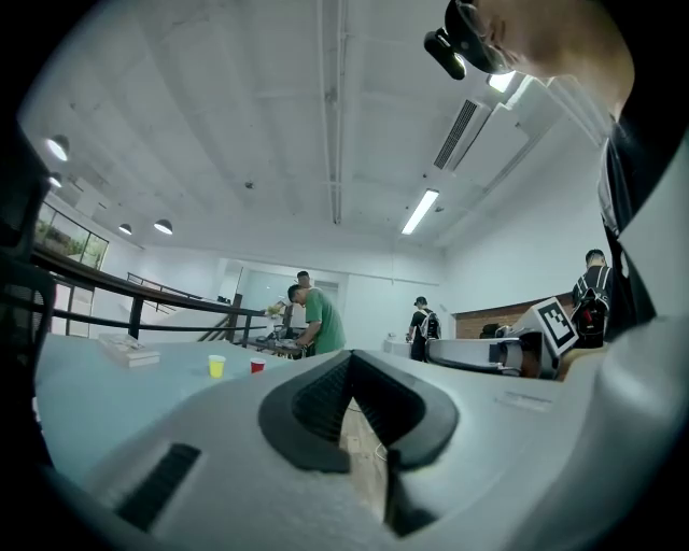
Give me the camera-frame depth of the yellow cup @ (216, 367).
The yellow cup @ (216, 367) lies at roughly 0.49 m from the camera.
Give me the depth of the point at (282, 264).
The point at (282, 264) lies at roughly 3.75 m from the camera.
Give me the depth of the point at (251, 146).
The point at (251, 146) lies at roughly 2.20 m from the camera.
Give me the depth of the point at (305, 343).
The point at (305, 343) lies at roughly 1.49 m from the camera.
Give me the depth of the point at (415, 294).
The point at (415, 294) lies at roughly 3.83 m from the camera.
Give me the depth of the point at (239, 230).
The point at (239, 230) lies at roughly 3.85 m from the camera.
